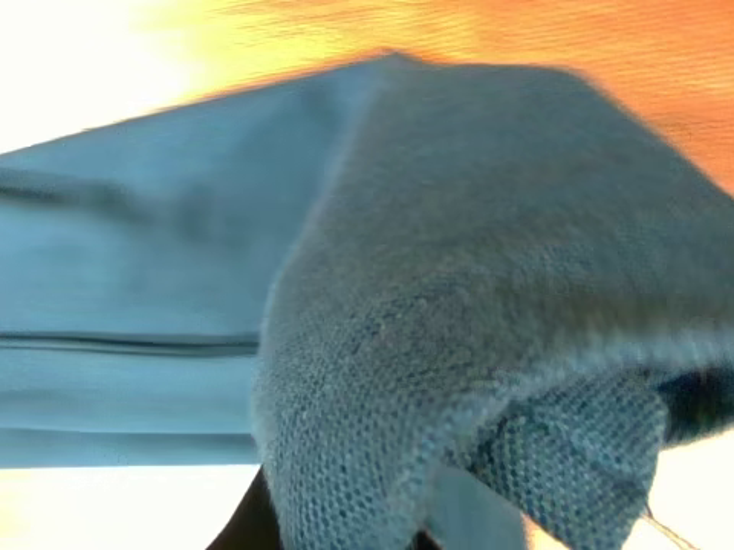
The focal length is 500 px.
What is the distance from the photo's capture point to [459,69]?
195mm

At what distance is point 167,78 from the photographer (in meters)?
0.202

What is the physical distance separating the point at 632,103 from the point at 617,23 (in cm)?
3.0

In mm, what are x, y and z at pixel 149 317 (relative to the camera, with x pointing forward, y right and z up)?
(220, -100, -19)

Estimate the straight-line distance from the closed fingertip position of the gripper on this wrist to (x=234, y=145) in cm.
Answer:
14.9

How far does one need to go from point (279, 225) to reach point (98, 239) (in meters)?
0.082

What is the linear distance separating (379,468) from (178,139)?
181 mm

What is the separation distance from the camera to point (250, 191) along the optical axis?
0.208m

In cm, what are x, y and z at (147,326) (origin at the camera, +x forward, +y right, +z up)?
(22.1, -10.2, -2.4)

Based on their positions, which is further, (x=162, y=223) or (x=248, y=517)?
(x=162, y=223)

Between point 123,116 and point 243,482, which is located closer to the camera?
point 123,116

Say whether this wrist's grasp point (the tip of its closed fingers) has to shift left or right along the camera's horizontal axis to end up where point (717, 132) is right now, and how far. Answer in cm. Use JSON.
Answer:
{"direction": "right", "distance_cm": 14.1}

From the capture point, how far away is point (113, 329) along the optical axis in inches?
8.71

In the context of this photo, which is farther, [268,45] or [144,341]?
[144,341]

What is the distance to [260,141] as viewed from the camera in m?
0.204

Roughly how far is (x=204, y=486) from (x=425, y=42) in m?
0.227

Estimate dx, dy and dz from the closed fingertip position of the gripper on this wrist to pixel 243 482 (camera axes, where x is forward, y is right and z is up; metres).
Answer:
(0.145, -0.051, -0.067)

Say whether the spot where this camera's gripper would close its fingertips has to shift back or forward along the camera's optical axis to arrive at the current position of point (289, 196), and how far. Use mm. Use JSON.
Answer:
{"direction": "forward", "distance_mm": 112}

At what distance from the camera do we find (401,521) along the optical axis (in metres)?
0.062

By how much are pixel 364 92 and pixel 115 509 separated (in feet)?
0.787

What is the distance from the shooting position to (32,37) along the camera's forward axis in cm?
20.1

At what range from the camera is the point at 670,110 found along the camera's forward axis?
0.647ft

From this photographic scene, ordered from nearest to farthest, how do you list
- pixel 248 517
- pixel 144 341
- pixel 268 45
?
pixel 248 517 < pixel 268 45 < pixel 144 341

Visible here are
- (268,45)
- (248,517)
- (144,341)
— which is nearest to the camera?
(248,517)

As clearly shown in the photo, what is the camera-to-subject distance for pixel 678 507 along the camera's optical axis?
230 millimetres

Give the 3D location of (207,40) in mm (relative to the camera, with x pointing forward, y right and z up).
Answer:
(199, -66, 97)

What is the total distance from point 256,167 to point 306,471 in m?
0.160
